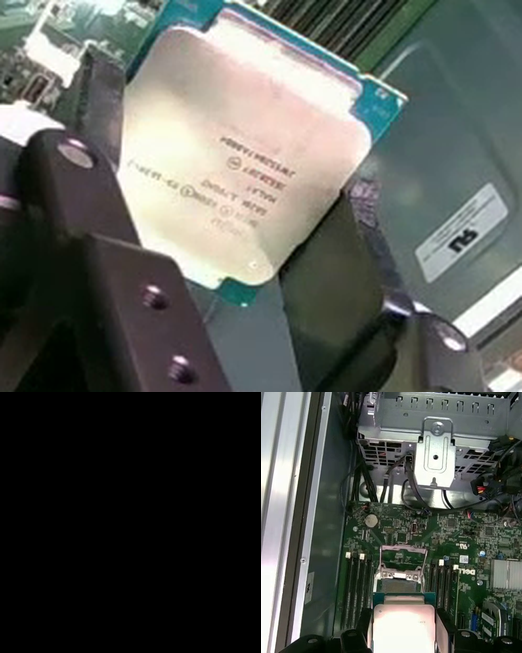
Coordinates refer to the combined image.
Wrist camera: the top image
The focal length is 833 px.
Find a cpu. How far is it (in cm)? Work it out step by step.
Position in the image: (252, 147)
Endpoints: (124, 88), (330, 205)
Span in the image = sqrt((330 - 124)**2 + (205 - 88)**2) = 237 px
Actual span ~ 4.2 cm
Depth = focal length * actual span / span in the image = 833 * 4.2 / 237 = 14.8 cm
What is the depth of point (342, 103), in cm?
14.3
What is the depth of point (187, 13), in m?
0.148
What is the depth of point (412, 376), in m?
0.112
